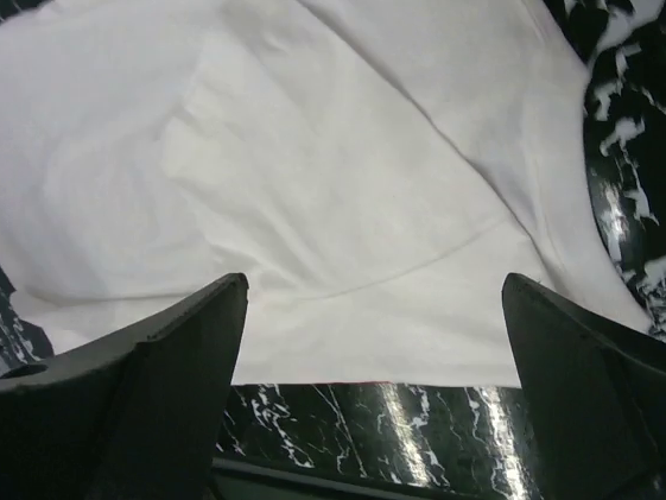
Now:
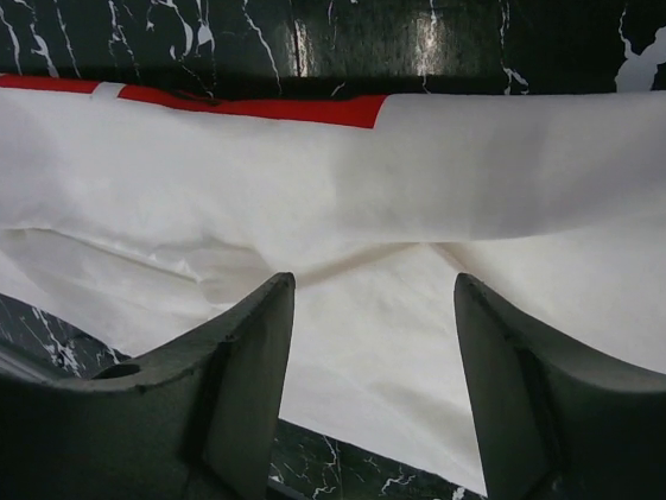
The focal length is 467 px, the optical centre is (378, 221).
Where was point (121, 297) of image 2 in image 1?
hidden
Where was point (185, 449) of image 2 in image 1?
on the gripper
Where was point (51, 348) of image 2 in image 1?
hidden
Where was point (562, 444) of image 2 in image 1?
on the gripper
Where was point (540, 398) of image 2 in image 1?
on the gripper
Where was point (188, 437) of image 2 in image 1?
on the gripper
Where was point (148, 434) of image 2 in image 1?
on the gripper
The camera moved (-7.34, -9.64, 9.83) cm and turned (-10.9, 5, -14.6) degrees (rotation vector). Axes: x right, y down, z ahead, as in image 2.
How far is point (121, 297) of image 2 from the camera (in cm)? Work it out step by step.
Match in image 1: hidden, so can't triangulate
Depth ≈ 33.2 cm
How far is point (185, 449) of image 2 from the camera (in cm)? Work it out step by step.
Match in image 1: it moves with the camera, so can't triangulate
Depth ≈ 6.5 cm
